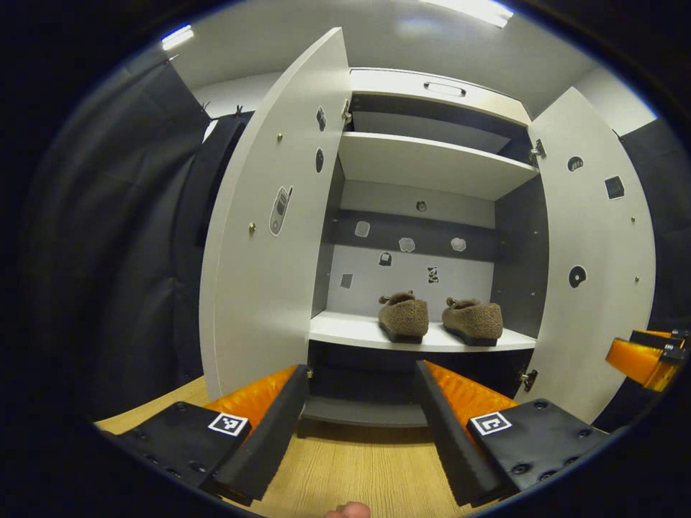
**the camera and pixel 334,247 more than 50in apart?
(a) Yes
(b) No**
b

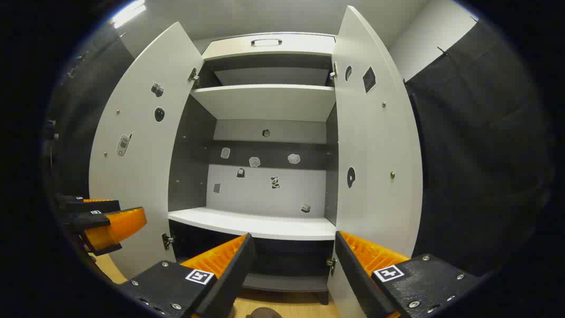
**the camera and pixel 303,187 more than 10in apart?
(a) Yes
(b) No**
a

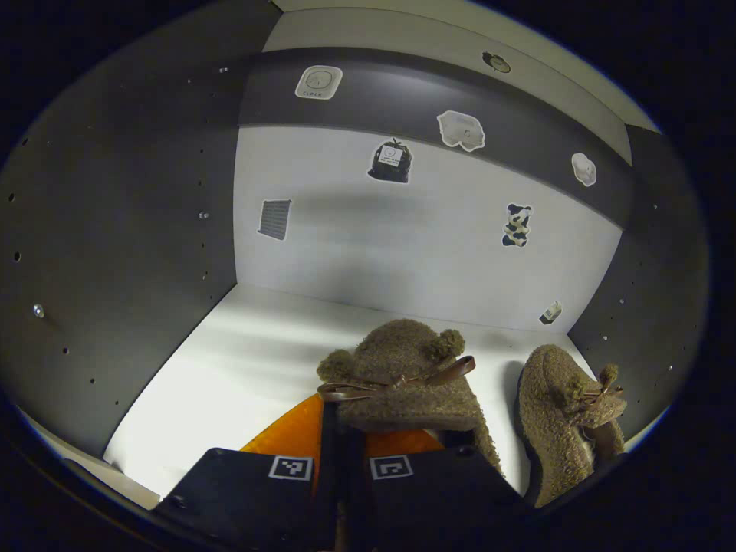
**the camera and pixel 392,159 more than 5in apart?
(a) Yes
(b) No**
a

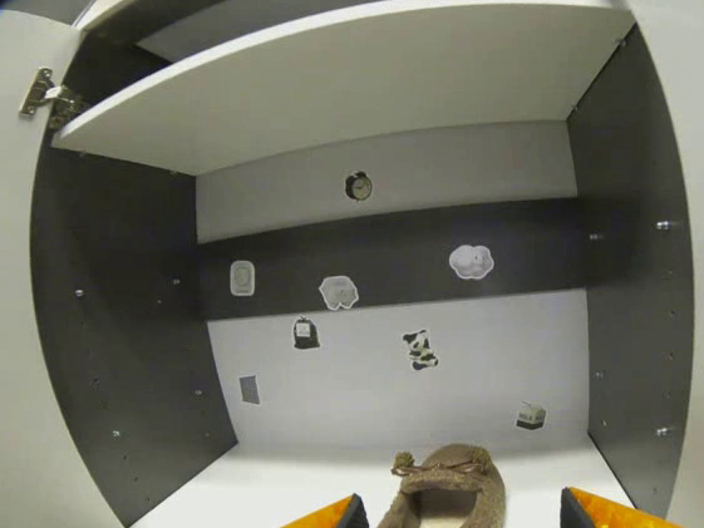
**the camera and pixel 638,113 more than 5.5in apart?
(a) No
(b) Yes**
b

